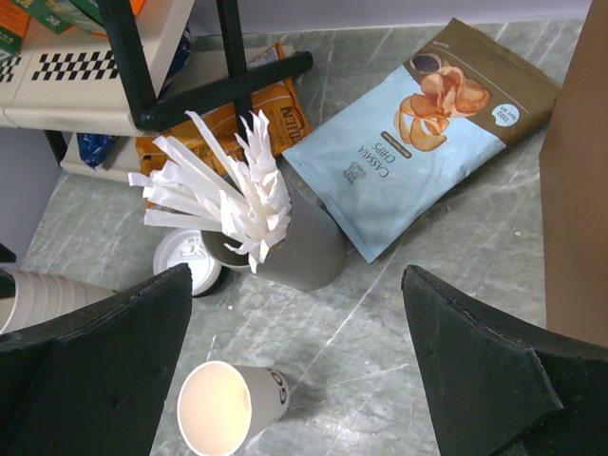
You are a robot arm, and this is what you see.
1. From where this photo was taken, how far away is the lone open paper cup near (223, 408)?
approximately 40.9 cm
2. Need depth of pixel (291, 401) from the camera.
approximately 44.6 cm
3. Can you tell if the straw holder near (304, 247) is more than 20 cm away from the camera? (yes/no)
yes
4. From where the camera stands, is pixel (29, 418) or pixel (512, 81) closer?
pixel (29, 418)
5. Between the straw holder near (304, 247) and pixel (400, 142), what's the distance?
approximately 18.9 cm
